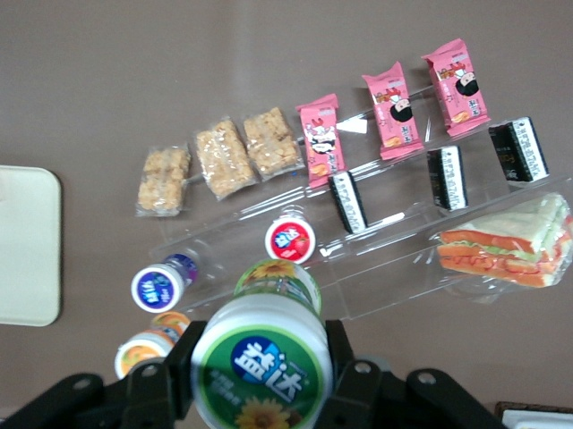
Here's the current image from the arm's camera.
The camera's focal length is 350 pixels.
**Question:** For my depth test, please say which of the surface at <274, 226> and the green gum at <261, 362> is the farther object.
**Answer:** the surface at <274, 226>

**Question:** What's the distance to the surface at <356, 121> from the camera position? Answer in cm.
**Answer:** 53.2 cm

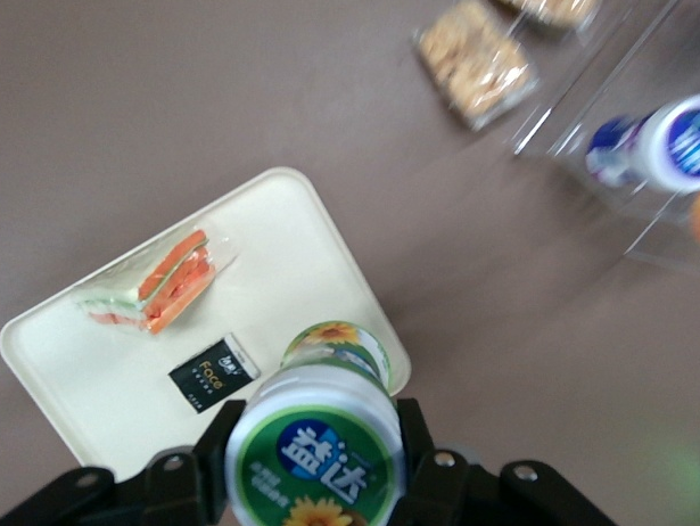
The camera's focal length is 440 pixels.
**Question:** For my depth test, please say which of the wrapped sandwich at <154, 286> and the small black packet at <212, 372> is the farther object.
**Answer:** the small black packet

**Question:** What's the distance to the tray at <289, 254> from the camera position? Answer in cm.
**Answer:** 45.0 cm

